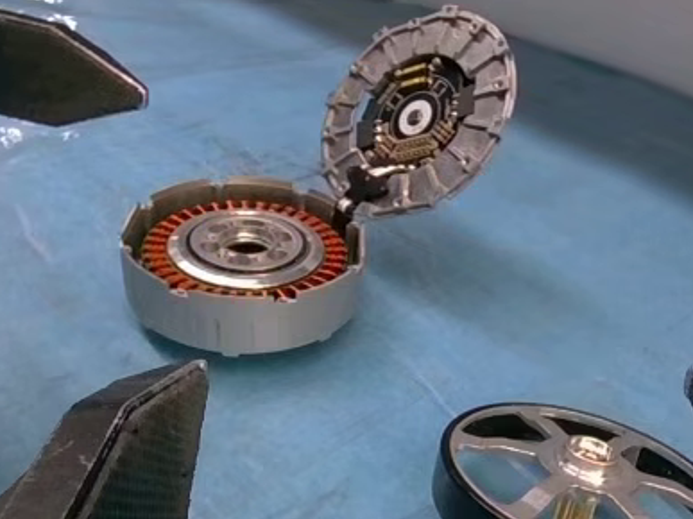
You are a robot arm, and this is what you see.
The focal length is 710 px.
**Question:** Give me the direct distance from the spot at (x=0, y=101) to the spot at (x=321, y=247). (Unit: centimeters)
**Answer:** 12.3 centimeters

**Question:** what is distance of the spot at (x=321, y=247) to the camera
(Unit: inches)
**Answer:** 11.2 inches

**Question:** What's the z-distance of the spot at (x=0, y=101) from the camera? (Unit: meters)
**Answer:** 0.211 meters

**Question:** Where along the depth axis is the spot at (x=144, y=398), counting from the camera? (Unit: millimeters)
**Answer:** 83 millimeters

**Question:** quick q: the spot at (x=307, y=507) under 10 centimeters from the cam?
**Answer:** nope

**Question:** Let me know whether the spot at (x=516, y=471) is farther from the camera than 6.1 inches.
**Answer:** yep

